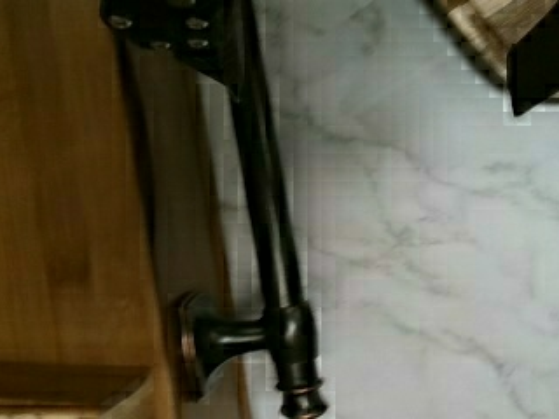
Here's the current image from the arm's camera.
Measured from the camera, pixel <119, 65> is 9.2 inches away.
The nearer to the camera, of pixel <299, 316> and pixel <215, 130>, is pixel <299, 316>.
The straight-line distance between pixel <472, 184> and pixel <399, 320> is 3.7 inches.
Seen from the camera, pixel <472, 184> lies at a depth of 13.0 inches.
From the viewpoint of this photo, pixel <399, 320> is 13.3 inches away.
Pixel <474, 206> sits 13.0 inches from the camera.
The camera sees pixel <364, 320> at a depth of 13.4 inches.
